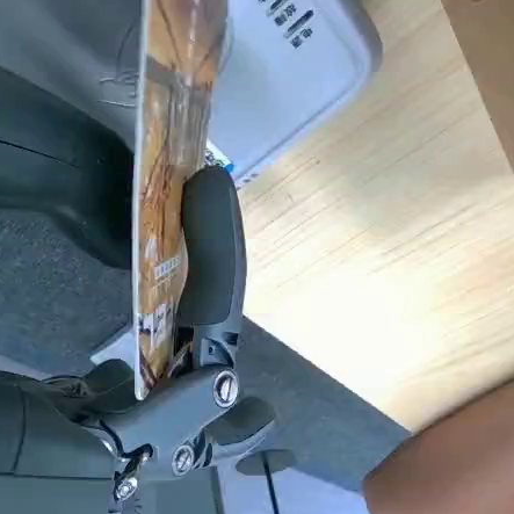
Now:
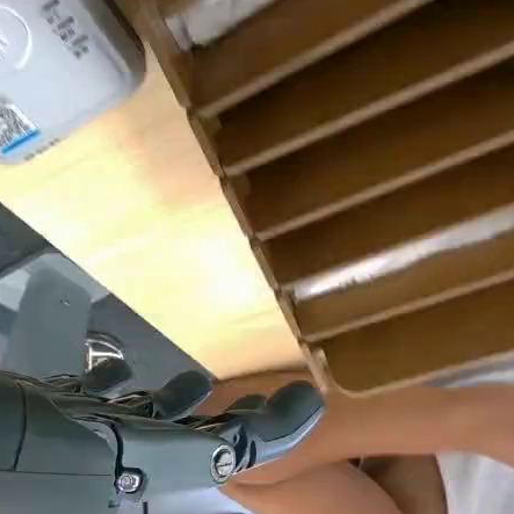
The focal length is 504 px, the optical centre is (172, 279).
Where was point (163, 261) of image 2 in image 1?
[358, 315]
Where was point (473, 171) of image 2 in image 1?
out of view
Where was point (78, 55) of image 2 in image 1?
[300, 40]
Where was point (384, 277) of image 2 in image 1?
out of view
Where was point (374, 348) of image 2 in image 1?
out of view
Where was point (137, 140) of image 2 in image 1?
[339, 162]
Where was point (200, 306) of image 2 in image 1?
[399, 364]
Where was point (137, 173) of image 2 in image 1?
[335, 206]
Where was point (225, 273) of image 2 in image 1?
[437, 318]
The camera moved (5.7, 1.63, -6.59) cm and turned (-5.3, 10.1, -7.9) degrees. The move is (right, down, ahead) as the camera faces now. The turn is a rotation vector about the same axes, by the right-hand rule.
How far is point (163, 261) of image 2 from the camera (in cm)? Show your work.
Same point in image 1: (358, 315)
Lens distortion: small
Corrected for the turn = (358, 315) rotated by (5.3, -10.1, 7.9) degrees = (259, 286)
Disparity in x = 259 - 163 = 96 px
Pixels from centre = 259 - 172 = 87 px
Depth = (focal length × move right - pixels from centre × move ahead) / disparity = (504 × 5.7 - 87 × (-6.59)) / 96 = (2872.8 - (-573.33)) / 96 = 3446.13 / 96 = 35.9 cm
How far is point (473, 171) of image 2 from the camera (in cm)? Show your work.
Same point in image 1: out of view, so can't triangulate
Depth ≈ 18.1 cm
